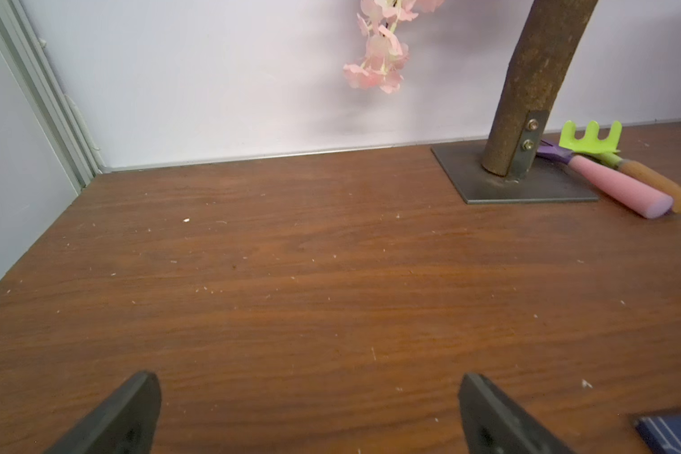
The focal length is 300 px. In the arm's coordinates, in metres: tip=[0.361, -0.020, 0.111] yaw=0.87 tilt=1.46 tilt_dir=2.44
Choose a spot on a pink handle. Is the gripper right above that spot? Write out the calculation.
Pink handle: at (636, 194)
Where the gripper would land: below the image
Gap right in the image ~ 0.328 m
Gap up in the image ~ 0.204 m
Image right, in the arm's axes = (cos(yaw), sin(yaw)) = (cos(0.87), sin(0.87)) = (0.645, 0.764)
Image up, in the arm's axes = (-sin(yaw), cos(yaw)) = (-0.764, 0.645)
Move = gap right * image right + gap up * image up = 0.328 * (0.645, 0.764) + 0.204 * (-0.764, 0.645) = (0.056, 0.382) m
Target = tip + move = (0.361, -0.020) + (0.056, 0.382) = (0.417, 0.362) m
Length of the move = sqrt(0.056**2 + 0.382**2) = 0.386 m
Lined up (within 0.02 m)? 0.386 >= 0.02, so no
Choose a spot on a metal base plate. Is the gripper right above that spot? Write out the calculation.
Metal base plate: at (547, 183)
Where the gripper would land: below the image
Gap right in the image ~ 0.270 m
Gap up in the image ~ 0.245 m
Image right, in the arm's axes = (cos(yaw), sin(yaw)) = (cos(0.87), sin(0.87)) = (0.645, 0.764)
Image up, in the arm's axes = (-sin(yaw), cos(yaw)) = (-0.764, 0.645)
Move = gap right * image right + gap up * image up = 0.270 * (0.645, 0.764) + 0.245 * (-0.764, 0.645) = (-0.013, 0.364) m
Target = tip + move = (0.361, -0.020) + (-0.013, 0.364) = (0.348, 0.344) m
Length of the move = sqrt((-0.013)**2 + 0.364**2) = 0.364 m
Lined up (within 0.02 m)? 0.364 >= 0.02, so no
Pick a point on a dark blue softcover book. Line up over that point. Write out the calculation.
Dark blue softcover book: at (660, 430)
Where the gripper would land: below the image
Gap right in the image ~ 0.186 m
Gap up in the image ~ 0.018 m
Image right, in the arm's axes = (cos(yaw), sin(yaw)) = (cos(0.87), sin(0.87)) = (0.645, 0.764)
Image up, in the arm's axes = (-sin(yaw), cos(yaw)) = (-0.764, 0.645)
Move = gap right * image right + gap up * image up = 0.186 * (0.645, 0.764) + 0.018 * (-0.764, 0.645) = (0.106, 0.154) m
Target = tip + move = (0.361, -0.020) + (0.106, 0.154) = (0.467, 0.134) m
Length of the move = sqrt(0.106**2 + 0.154**2) = 0.187 m
Lined up before the move (within 0.02 m)? 0.187 >= 0.02, so no
